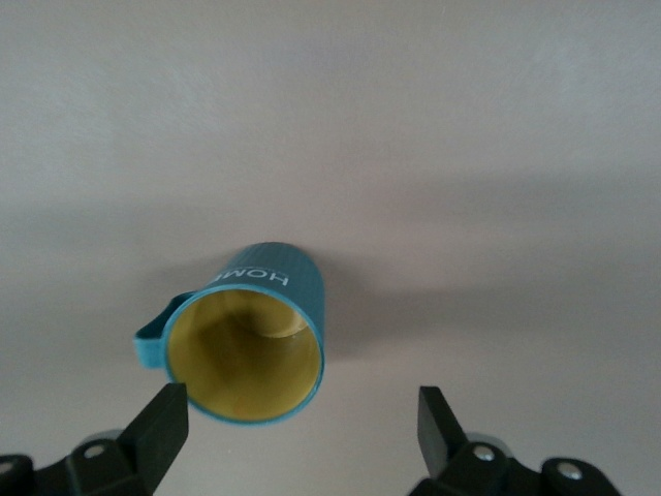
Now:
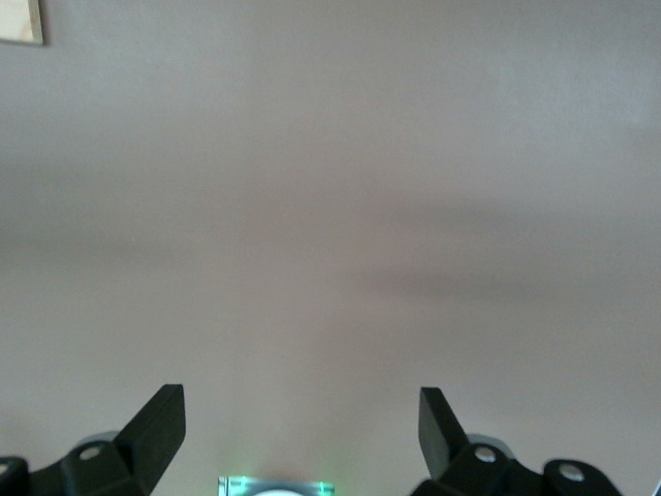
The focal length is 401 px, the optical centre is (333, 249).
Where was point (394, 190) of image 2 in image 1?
[399, 296]
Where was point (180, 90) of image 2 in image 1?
[13, 191]
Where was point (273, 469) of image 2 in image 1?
out of view
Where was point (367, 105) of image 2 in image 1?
[326, 164]
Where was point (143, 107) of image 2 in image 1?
out of view
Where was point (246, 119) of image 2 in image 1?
[128, 220]
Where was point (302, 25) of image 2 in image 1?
[185, 48]
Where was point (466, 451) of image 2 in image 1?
on the gripper
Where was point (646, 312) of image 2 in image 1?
out of view
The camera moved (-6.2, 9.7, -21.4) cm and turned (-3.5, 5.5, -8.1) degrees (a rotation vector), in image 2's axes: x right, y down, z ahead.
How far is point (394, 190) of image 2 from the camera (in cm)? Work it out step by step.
Same point in image 1: (399, 296)
Lens distortion: small
With the camera's turn undone = (399, 296) rotated by (3.5, -5.5, 8.1) degrees = (354, 277)
Parallax in y = 277 - 190 = 87 px
Pixels from centre = 277 - 249 = 28 px
Depth = (focal length × move down - pixels from centre × move ahead) / parallax = (401 × 9.7 - 28 × (-21.4)) / 87 = (3889.7 - (-599.2)) / 87 = 4488.9 / 87 = 51.6 cm
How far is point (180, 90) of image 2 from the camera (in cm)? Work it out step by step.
Same point in image 1: (13, 191)
Lens distortion: small
With the camera's turn undone = (13, 191) rotated by (3.5, -5.5, 8.1) degrees = (-46, 107)
Parallax in x = -46 - 180 = -226 px
Pixels from centre = -46 - 333 = -379 px
Depth = (focal length × move right - pixels from centre × move ahead) / parallax = (401 × (-6.2) - (-379) × (-21.4)) / (-226) = (-2486.2 - 8110.6) / (-226) = -10596.8 / (-226) = 46.9 cm
